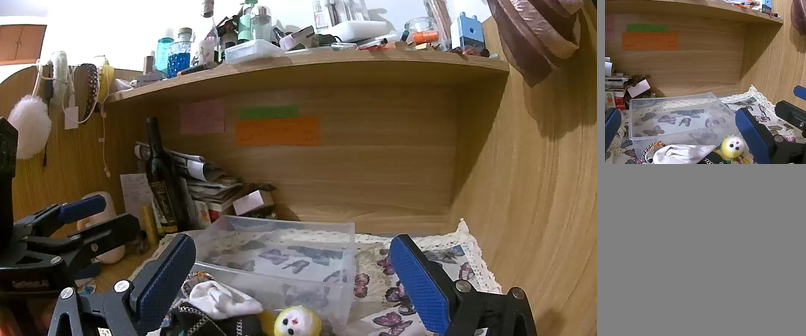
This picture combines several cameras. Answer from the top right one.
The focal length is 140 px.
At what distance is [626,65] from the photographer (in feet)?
1.42

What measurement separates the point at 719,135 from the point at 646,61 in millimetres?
352

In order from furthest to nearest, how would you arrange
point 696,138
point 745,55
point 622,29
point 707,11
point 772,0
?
point 745,55, point 772,0, point 622,29, point 707,11, point 696,138

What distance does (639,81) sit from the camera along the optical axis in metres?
0.41

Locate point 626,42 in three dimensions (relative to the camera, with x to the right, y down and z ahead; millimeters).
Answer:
(-271, -134, 406)

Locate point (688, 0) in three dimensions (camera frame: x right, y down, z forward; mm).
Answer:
(-29, -171, 253)

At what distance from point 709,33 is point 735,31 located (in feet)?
0.45

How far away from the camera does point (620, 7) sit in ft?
0.88

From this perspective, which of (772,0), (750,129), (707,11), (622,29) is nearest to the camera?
(750,129)

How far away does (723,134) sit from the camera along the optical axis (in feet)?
1.08

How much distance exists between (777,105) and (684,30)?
0.44 meters

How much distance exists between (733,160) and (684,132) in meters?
0.12

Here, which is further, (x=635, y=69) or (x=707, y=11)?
(x=635, y=69)

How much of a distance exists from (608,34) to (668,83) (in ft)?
0.97

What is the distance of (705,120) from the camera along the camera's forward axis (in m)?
0.43

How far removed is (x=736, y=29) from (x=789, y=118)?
53.6 cm

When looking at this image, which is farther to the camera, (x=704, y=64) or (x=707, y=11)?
(x=704, y=64)

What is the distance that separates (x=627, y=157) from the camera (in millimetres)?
236

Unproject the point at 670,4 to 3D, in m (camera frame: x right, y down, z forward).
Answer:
(-0.071, -0.172, 0.263)

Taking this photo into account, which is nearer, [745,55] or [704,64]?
[704,64]

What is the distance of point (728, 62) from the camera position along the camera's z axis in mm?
624

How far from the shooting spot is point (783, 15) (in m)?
0.40

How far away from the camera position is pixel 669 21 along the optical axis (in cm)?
44.9
